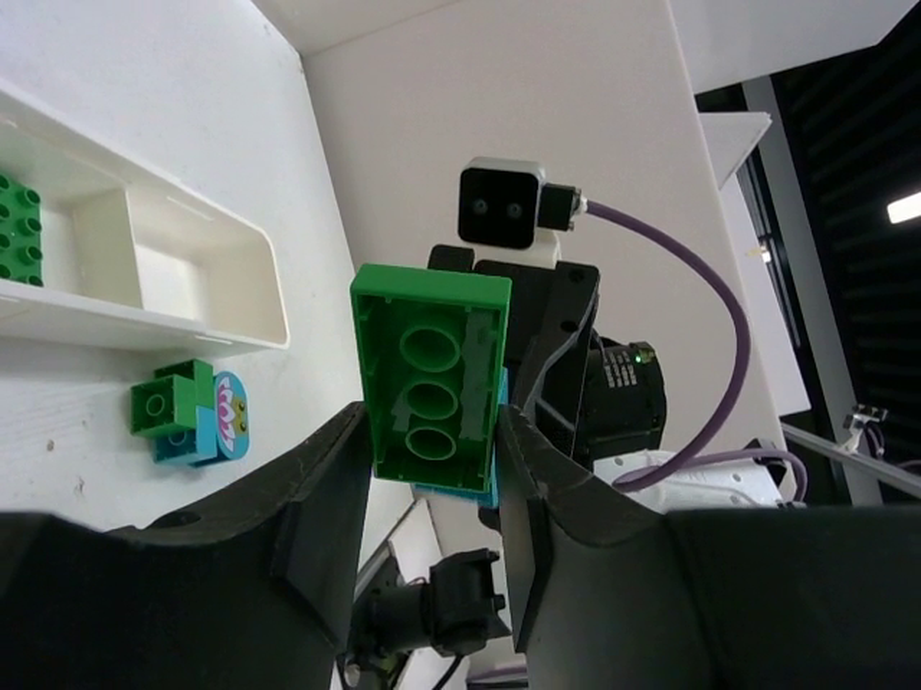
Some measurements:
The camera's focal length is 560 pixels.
Question: Distance between end-effector fingertips and the small green brick at pixel (161, 401)? (in millimetres) A rough figure will do. Number only.
Answer: 265

Question: Is the white tray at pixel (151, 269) sitting left or right of the fingertips?
Answer: left

Question: I want to know the distance between the gripper fingertips and the dark green lego at pixel (429, 327). (in millimetres) A rough figure will do. Number only.
Answer: 39

Question: If the end effector travels 100 millimetres straight along where it's pointed, does it stop short of the white tray? Reply YES or NO.
Answer: YES

